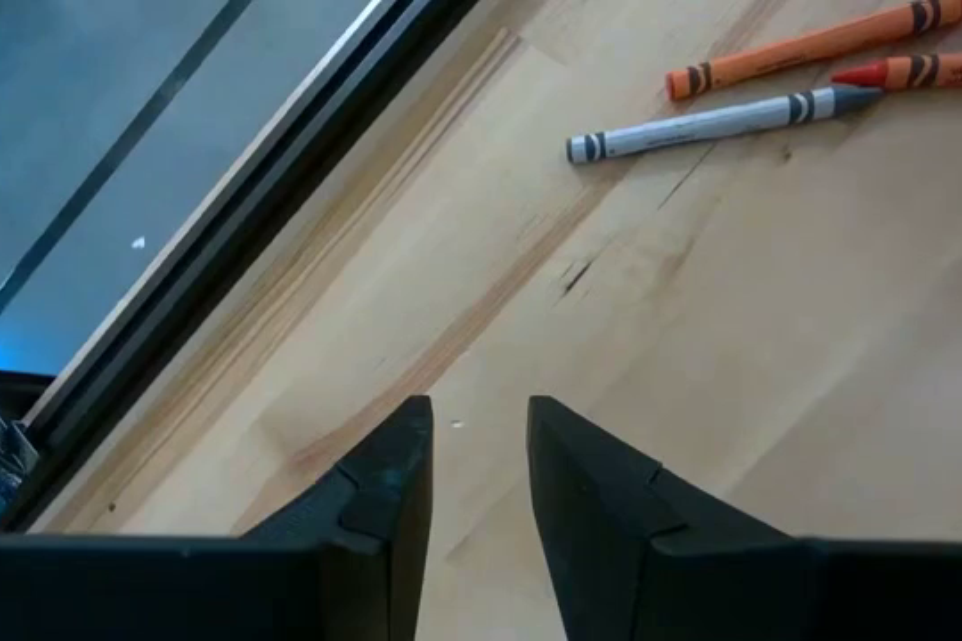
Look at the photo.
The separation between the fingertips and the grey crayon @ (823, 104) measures 0.150 m.
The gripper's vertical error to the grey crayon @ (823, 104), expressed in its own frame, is 0.059 m up.
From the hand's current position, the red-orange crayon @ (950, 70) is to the right.
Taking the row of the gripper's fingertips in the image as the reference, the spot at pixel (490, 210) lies above it.
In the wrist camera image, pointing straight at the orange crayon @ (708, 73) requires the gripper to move up.
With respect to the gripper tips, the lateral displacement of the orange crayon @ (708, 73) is 0.078 m to the right.
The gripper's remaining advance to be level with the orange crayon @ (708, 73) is 0.105 m.
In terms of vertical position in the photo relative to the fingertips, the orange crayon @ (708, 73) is further up.
